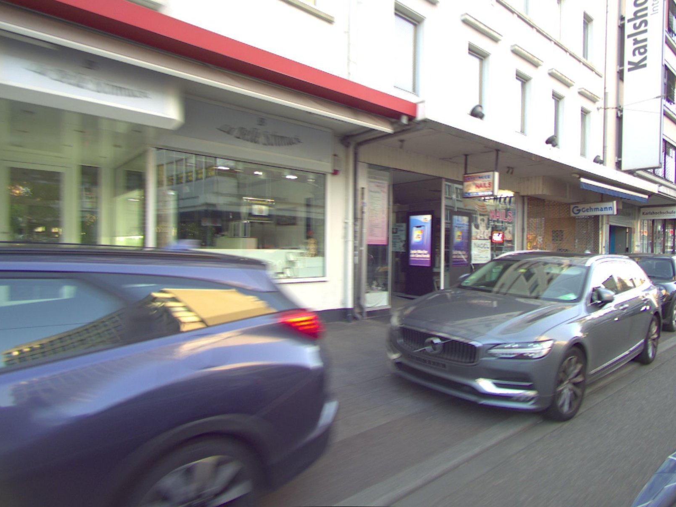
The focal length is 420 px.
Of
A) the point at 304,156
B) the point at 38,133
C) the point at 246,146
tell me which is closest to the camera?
the point at 38,133

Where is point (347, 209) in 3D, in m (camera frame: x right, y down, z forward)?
(0.19, -0.79, 7.87)

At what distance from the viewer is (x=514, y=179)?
11639mm

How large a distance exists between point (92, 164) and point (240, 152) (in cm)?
292

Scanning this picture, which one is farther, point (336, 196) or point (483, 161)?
point (483, 161)

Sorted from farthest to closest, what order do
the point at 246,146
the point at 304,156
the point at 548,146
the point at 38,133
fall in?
the point at 548,146, the point at 304,156, the point at 246,146, the point at 38,133

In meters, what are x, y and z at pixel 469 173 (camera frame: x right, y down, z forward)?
(2.81, -1.64, 8.89)

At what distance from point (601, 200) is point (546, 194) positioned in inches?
85.1

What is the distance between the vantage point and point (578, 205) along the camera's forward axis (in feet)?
44.1

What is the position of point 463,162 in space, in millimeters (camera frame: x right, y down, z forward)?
(2981, -2084, 9846)

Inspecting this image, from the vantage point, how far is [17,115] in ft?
14.9

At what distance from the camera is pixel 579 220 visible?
1642 centimetres

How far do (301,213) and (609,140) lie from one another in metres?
13.8

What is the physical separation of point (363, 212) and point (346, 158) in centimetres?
103

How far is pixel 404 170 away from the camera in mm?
9220

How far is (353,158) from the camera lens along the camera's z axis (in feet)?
25.5

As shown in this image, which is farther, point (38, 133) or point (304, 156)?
point (304, 156)

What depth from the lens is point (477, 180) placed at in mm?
8755

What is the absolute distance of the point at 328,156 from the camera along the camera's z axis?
7.30 meters

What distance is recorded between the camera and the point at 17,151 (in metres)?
6.64

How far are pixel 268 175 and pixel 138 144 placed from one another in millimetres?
2602

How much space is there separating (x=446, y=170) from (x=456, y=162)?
1.34 ft
